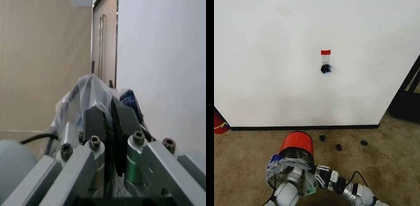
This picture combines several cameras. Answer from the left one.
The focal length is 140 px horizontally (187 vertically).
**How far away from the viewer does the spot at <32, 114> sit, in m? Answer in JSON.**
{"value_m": 1.94}

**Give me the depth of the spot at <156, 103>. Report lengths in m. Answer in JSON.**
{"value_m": 0.64}

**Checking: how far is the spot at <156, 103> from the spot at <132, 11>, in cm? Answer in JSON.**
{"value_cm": 42}

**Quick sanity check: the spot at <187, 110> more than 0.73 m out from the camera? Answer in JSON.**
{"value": false}

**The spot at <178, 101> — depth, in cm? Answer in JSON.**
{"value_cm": 55}

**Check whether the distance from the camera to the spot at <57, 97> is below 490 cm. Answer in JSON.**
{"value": true}

